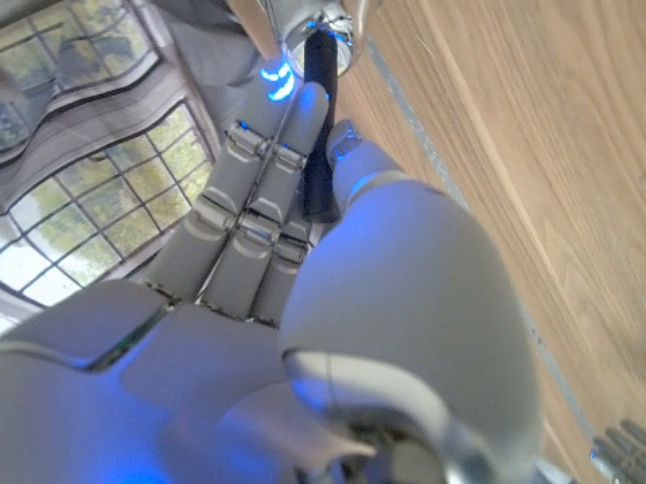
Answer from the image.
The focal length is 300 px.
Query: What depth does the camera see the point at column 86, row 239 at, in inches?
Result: 16.0 in
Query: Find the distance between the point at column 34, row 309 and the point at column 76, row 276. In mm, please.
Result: 98 mm
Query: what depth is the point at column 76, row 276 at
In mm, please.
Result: 405 mm
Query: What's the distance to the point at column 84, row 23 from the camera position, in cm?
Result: 44.8 cm
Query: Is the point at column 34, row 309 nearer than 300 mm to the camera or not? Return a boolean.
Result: False
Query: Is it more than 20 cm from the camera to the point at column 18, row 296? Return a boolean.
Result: True
